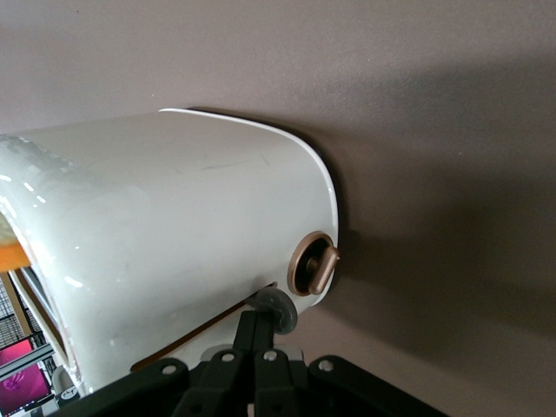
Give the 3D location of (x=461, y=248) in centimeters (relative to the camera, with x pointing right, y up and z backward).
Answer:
(9.6, -2.1, -17.8)

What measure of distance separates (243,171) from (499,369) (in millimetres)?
177

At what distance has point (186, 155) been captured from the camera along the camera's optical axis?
175 mm

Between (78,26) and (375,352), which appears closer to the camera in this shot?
(375,352)

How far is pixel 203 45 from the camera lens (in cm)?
27.5

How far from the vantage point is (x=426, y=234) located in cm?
18.9

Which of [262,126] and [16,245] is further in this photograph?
[262,126]

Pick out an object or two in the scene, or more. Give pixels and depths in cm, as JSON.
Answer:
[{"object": "toaster button", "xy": [323, 270], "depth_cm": 19.4}]

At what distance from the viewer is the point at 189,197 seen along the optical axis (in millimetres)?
152

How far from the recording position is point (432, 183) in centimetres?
17.9

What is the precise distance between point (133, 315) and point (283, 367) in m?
0.063

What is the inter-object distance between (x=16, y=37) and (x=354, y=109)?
0.767m

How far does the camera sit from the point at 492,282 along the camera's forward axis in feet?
0.565

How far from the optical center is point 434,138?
0.171 m

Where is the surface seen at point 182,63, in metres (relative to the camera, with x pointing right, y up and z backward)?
(-0.091, 0.132, -0.302)

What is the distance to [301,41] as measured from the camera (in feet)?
0.686

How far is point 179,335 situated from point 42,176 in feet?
0.298

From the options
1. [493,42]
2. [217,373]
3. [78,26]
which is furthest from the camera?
[78,26]
